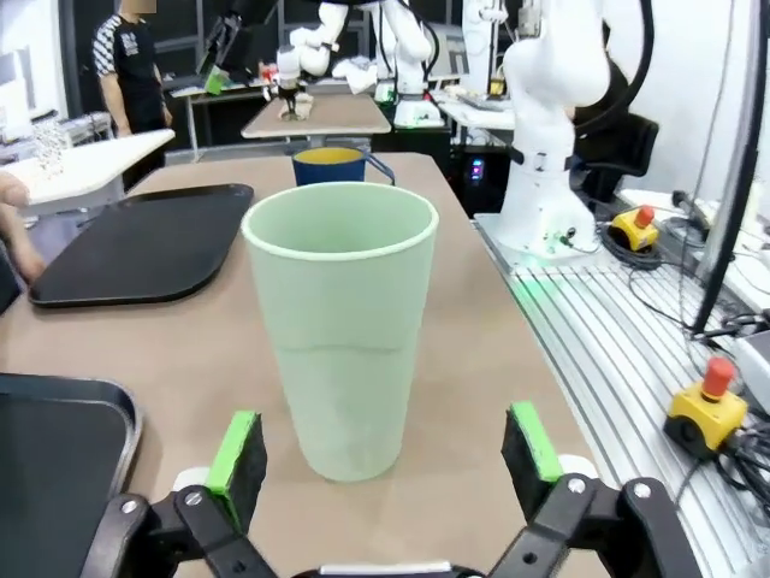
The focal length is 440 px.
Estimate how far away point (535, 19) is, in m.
3.93
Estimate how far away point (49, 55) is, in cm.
313.0
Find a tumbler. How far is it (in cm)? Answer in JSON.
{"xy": [342, 325], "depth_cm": 17.7}
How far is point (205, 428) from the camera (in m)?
0.28
